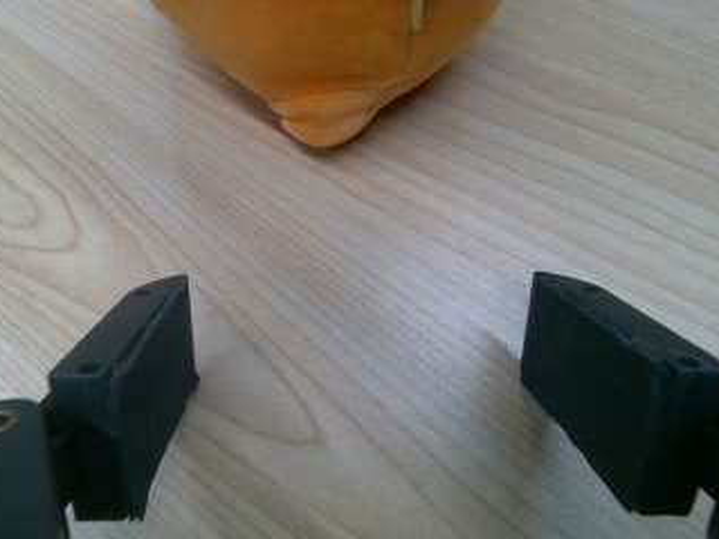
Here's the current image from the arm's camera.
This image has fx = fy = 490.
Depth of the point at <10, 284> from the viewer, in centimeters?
approximately 11.0 cm
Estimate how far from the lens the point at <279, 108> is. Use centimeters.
approximately 12.5 cm
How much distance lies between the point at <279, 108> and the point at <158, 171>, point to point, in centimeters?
approximately 3.8 cm
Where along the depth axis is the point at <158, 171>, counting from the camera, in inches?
approximately 5.1 in
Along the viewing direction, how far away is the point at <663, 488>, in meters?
approximately 0.066 m
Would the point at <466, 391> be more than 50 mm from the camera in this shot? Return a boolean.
true
